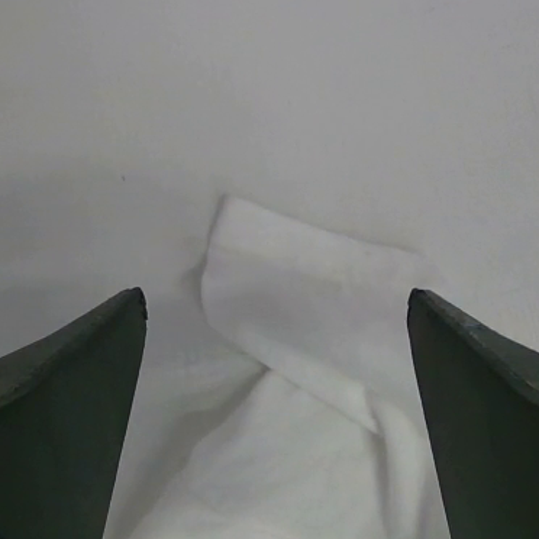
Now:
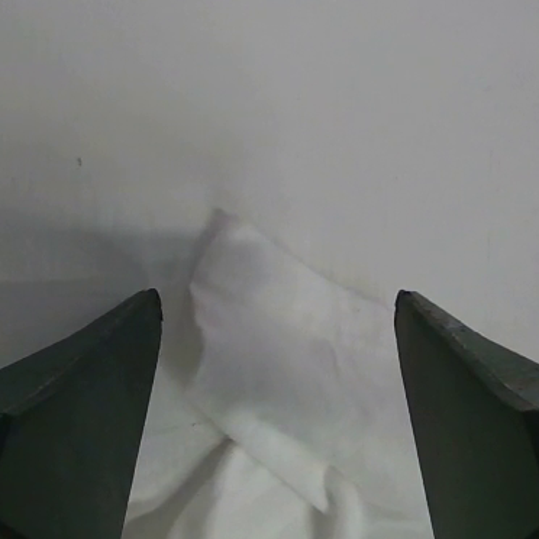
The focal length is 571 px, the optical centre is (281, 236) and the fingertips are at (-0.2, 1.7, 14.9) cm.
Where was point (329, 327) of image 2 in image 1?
[343, 270]
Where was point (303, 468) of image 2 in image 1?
[342, 390]
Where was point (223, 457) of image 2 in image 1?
[261, 382]
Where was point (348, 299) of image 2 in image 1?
[359, 246]
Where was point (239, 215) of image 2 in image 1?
[245, 199]
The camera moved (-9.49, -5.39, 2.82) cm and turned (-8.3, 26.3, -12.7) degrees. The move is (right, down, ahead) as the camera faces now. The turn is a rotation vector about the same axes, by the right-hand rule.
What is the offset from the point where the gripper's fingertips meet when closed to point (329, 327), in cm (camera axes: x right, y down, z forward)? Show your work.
Match in image 1: (343, 270)
Lens distortion: small
Without the rotation = (343, 270) rotated by (8.3, -26.3, 12.7) degrees = (74, 169)
Parallax in x = 74 - 329 = -255 px
Pixels from centre = 74 - 281 = -207 px
Depth = (focal length · move right - pixels from centre · move ahead) / parallax = (571 · (-9.49) - (-207) · 2.82) / (-255) = (-5418.79 - (-583.74)) / (-255) = -4835.05 / (-255) = 19.0 cm
Right of the camera = (x - centre x) · depth / focal length = (329 - 281) · 19.0 / 571 = 1.6 cm
Down from the camera = (y - centre y) · depth / focal length = (327 - 236) · 19.0 / 571 = 3.0 cm
From the fingertips = (right, down, depth) - fingertips = (1.6, 3.0, 19.0) - (-0.2, 1.7, 14.9) = (1.8, 1.3, 4.1) cm
Between the fingers? no
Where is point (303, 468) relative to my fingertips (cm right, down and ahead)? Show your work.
Match in image 1: (342, 390)
Lens distortion: small
Without the rotation = (342, 390) rotated by (8.3, -26.3, 12.7) degrees = (46, 291)
Parallax in x = 46 - 303 = -257 px
Pixels from centre = 46 - 281 = -235 px
Depth = (focal length · move right - pixels from centre · move ahead) / parallax = (571 · (-9.49) - (-235) · 2.82) / (-257) = (-5418.79 - (-662.7)) / (-257) = -4756.09 / (-257) = 18.5 cm
Right of the camera = (x - centre x) · depth / focal length = (303 - 281) · 18.5 / 571 = 0.7 cm
Down from the camera = (y - centre y) · depth / focal length = (468 - 236) · 18.5 / 571 = 7.5 cm
From the fingertips = (right, down, depth) - fingertips = (0.7, 7.5, 18.5) - (-0.2, 1.7, 14.9) = (0.9, 5.8, 3.6) cm
Between the fingers? no
